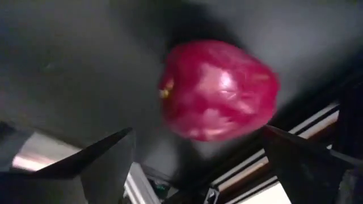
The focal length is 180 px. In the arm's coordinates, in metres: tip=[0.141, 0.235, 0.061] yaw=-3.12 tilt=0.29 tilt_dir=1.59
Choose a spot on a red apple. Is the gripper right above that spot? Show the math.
Red apple: at (218, 91)
Where the gripper would land: (202, 129)
Error right in the picture ≈ 0.008 m
Error up in the picture ≈ 0.022 m
Picture right, in the arm's axes = (cos(yaw), sin(yaw)) = (cos(-3.12), sin(-3.12)) = (-1.000, -0.022)
Picture up, in the arm's axes = (-sin(yaw), cos(yaw)) = (0.022, -1.000)
Move = error right × picture right + error up × picture up = 0.008 × (-1.000, -0.022) + 0.022 × (0.022, -1.000) = (-0.008, -0.022) m
New position = tip + move = (0.141, 0.235) + (-0.008, -0.022) = (0.133, 0.213) m
Length of the move = √((-0.008)² + (-0.022)²) = 0.023 m
Lined up (within 0.02 m)? 0.023 ≥ 0.02, so no
